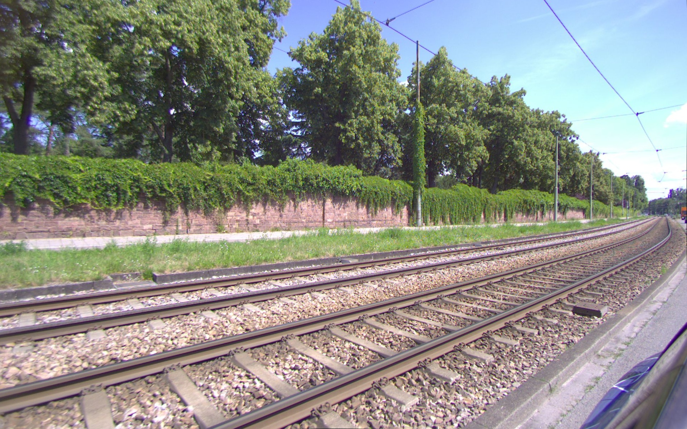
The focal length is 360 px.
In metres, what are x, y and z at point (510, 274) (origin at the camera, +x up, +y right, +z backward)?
(-1.46, 4.03, -8.33)

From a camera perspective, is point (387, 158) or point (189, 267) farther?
point (387, 158)

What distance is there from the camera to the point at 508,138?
37875 millimetres

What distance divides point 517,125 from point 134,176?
37.6 meters

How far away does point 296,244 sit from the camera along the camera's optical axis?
11.0m

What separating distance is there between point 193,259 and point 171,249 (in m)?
1.29

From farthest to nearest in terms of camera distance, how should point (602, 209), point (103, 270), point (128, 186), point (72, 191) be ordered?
1. point (602, 209)
2. point (128, 186)
3. point (72, 191)
4. point (103, 270)

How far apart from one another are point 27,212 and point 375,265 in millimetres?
11503

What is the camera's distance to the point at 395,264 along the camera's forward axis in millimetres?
9721

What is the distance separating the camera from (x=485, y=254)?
40.1 ft

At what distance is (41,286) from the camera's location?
5721mm

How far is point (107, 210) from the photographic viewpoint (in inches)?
517

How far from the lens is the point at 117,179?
1302cm

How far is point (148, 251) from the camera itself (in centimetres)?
856

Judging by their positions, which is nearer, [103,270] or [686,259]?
[103,270]

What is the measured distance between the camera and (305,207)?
1885 cm

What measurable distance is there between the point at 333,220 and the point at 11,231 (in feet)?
44.1

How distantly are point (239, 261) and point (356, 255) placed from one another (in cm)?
350

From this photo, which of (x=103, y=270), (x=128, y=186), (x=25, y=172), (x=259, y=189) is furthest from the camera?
(x=259, y=189)

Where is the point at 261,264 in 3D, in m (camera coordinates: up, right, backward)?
(-1.22, -1.80, -8.29)

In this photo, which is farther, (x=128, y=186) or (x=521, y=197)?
(x=521, y=197)

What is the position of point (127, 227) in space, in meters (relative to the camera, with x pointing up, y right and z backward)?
(-0.62, -8.06, -13.57)

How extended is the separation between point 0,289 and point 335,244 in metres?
7.71
